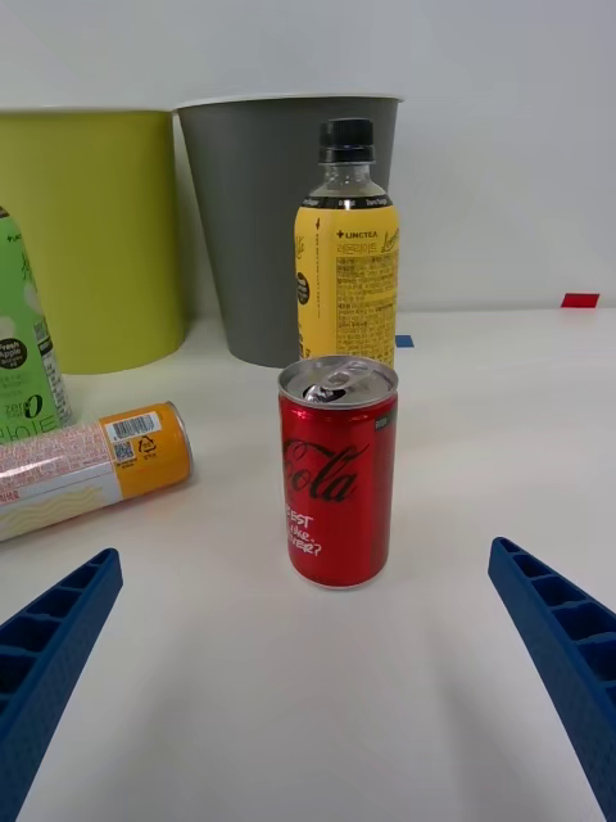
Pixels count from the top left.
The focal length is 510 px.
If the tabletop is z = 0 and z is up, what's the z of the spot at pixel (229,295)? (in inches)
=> About 2.7 inches.
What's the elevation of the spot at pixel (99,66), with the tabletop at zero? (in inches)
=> About 10.7 inches.
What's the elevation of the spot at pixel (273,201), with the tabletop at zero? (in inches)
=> About 6.1 inches.
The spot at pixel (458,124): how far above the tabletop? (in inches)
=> About 8.2 inches.
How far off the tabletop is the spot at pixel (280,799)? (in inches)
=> About 0.0 inches.
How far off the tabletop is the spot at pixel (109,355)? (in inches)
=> About 0.7 inches.
